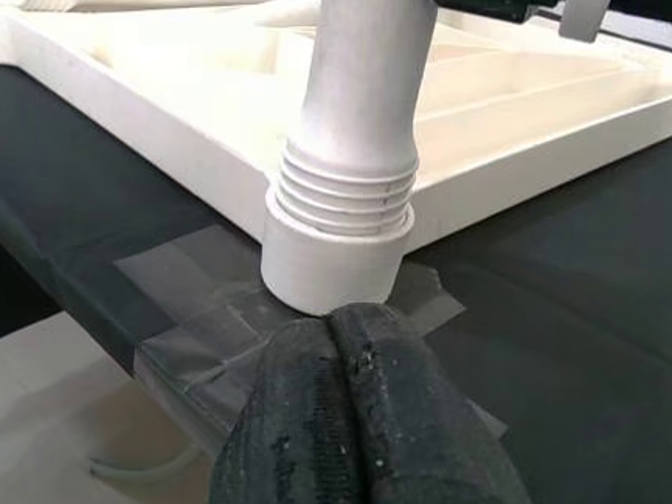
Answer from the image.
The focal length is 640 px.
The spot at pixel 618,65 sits 19in from the camera.
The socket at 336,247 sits 8in from the camera.
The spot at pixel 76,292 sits 9in from the camera.
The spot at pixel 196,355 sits 8in from the camera.
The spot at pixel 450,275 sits 11in from the camera.
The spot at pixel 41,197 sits 11in from the camera.
